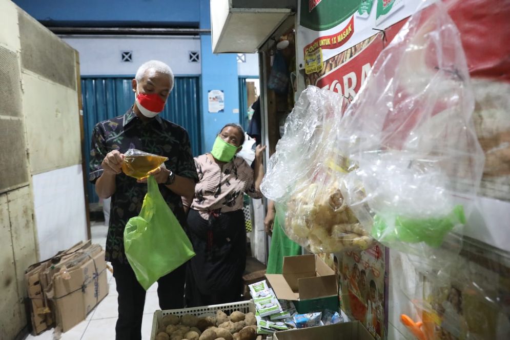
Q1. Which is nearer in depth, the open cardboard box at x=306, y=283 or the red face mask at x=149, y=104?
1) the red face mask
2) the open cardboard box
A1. 2

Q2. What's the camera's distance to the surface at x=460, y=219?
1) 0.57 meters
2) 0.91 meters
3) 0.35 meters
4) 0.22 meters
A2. 2

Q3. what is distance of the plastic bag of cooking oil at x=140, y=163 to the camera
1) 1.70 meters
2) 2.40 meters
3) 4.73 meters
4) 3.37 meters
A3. 1

